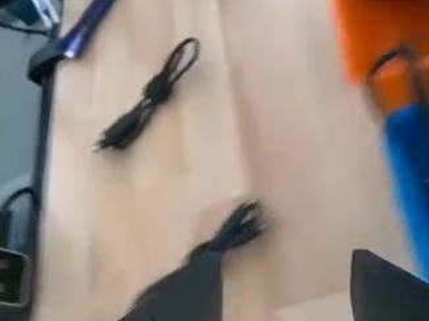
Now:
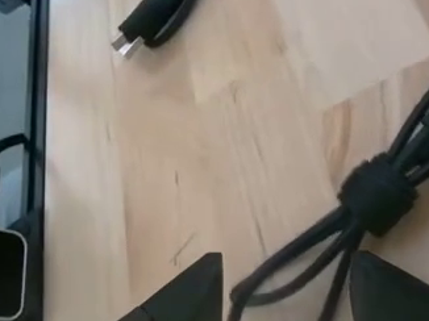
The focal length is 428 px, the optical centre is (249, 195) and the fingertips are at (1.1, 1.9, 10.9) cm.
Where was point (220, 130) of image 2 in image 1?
[147, 212]
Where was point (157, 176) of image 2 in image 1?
[110, 232]
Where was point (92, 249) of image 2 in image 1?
[68, 269]
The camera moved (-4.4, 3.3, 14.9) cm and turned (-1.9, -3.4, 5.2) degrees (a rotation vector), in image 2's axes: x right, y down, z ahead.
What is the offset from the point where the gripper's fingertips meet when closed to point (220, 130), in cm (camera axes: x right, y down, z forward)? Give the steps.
In image 1: (147, 212)
Lens distortion: small
Corrected for the turn = (147, 212) rotated by (1.9, 3.4, -5.2) degrees = (175, 206)
Parallax in y = 206 - 130 = 76 px
Pixels from centre = 206 - 195 = 11 px
Depth = (focal length * move down - pixels from centre * move ahead) / parallax = (428 * 3.3 - 11 * 14.9) / 76 = (1412.4 - 163.9) / 76 = 1248.5 / 76 = 16.4 cm
Right of the camera = (x - centre x) * depth / focal length = (220 - 249) * 16.4 / 428 = -1.1 cm
Down from the camera = (y - centre y) * depth / focal length = (130 - 195) * 16.4 / 428 = -2.5 cm
From the fingertips = (right, down, depth) - fingertips = (-1.1, -2.5, 16.4) - (1.1, 1.9, 10.9) = (-2.2, -4.4, 5.5) cm
Between the fingers? no
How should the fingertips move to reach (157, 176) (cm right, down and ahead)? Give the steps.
In image 1: (110, 232)
Lens distortion: small
Corrected for the turn = (110, 232) rotated by (1.9, 3.4, -5.2) degrees = (141, 228)
Parallax in y = 228 - 176 = 52 px
Pixels from centre = 228 - 195 = 33 px
Depth = (focal length * move down - pixels from centre * move ahead) / parallax = (428 * 3.3 - 33 * 14.9) / 52 = (1412.4 - 491.7) / 52 = 920.7 / 52 = 17.7 cm
Right of the camera = (x - centre x) * depth / focal length = (157 - 249) * 17.7 / 428 = -3.8 cm
Down from the camera = (y - centre y) * depth / focal length = (176 - 195) * 17.7 / 428 = -0.8 cm
From the fingertips = (right, down, depth) - fingertips = (-3.8, -0.8, 17.7) - (1.1, 1.9, 10.9) = (-4.9, -2.7, 6.8) cm
Between the fingers? no
